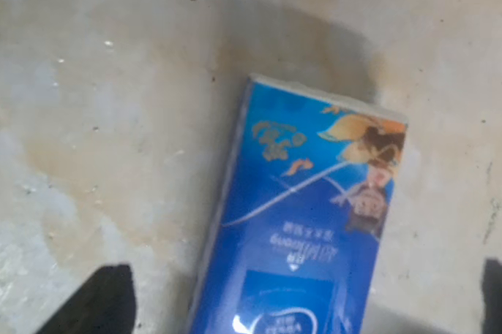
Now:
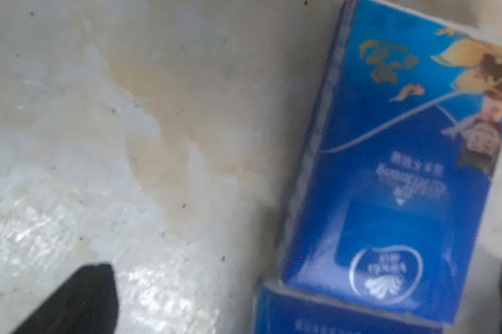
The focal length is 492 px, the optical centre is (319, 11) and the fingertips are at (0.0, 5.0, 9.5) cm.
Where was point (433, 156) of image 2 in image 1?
[323, 223]
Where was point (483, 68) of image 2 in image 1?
[366, 140]
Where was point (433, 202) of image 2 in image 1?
[325, 265]
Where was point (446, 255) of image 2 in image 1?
[338, 312]
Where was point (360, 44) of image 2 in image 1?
[253, 125]
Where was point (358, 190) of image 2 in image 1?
[254, 259]
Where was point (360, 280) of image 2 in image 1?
out of view
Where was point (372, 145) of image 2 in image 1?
[266, 217]
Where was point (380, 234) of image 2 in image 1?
[276, 299]
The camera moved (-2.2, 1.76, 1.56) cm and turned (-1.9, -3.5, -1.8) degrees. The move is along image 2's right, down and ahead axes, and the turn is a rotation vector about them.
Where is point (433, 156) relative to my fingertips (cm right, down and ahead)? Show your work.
Match in image 1: (323, 223)
Lens distortion: small
With the camera's turn undone = (323, 223) rotated by (1.9, 3.5, 1.8) degrees = (347, 205)
Shift in x = 347 − 433 = -86 px
Pixels from centre = 347 − 319 = 28 px
Depth = (focal length × move right − pixels from centre × move ahead) ÷ shift = (492 × (-2.2) − 28 × 1.56) ÷ (-86) = (-1082.4 − 43.68) ÷ (-86) = -1126.08 ÷ (-86) = 13.1 cm
Right of the camera ≈ 3.0 cm
Down from the camera ≈ 3.6 cm
Offset = (right, down, depth) − fingertips = (3.0, 3.6, 13.1) − (0.0, 5.0, 9.5) = (3.0, -1.4, 3.6) cm
If I closed now, would that point be between the fingertips? no
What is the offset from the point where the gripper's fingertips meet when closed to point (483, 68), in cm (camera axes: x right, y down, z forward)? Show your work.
Match in image 1: (366, 140)
Lens distortion: small
With the camera's turn undone = (366, 140) rotated by (1.9, 3.5, 1.8) degrees = (392, 125)
Shift in x = 392 − 483 = -91 px
Pixels from centre = 392 − 319 = 73 px
Depth = (focal length × move right − pixels from centre × move ahead) ÷ shift = (492 × (-2.2) − 73 × 1.56) ÷ (-91) = (-1082.4 − 113.88) ÷ (-91) = -1196.28 ÷ (-91) = 13.1 cm
Right of the camera = (x − centre x) × depth ÷ focal length = (483 − 319) × 13.1 ÷ 492 = 4.4 cm
Down from the camera = (y − centre y) × depth ÷ focal length = (68 − 11) × 13.1 ÷ 492 = 1.5 cm
Offset = (right, down, depth) − fingertips = (4.4, 1.5, 13.1) − (0.0, 5.0, 9.5) = (4.4, -3.5, 3.6) cm
If I closed now, would that point be between the fingertips? no
